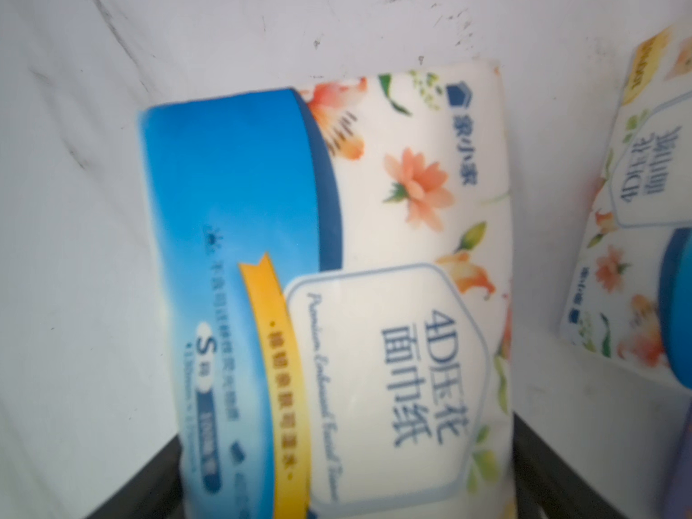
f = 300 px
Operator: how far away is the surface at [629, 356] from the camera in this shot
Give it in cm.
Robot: about 10.1 cm
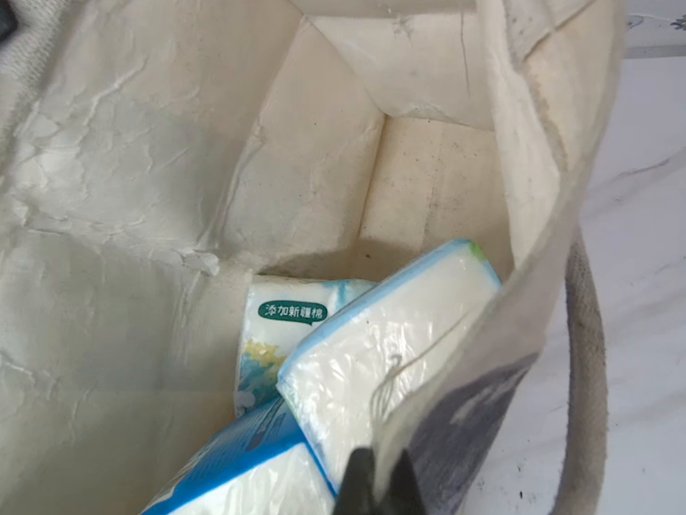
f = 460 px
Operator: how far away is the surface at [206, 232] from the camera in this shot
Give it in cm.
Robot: about 27.7 cm
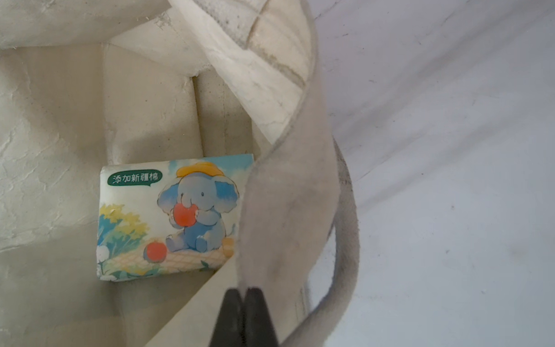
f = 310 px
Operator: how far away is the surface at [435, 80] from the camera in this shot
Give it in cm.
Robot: about 30.0 cm
